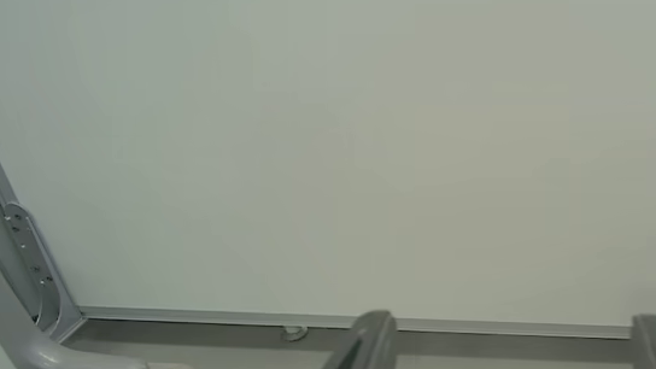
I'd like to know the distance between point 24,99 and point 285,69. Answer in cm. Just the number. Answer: 31.6
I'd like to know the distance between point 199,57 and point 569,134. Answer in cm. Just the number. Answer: 39.8
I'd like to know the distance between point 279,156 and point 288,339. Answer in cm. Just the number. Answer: 31.1
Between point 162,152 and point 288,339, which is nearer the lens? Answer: point 162,152
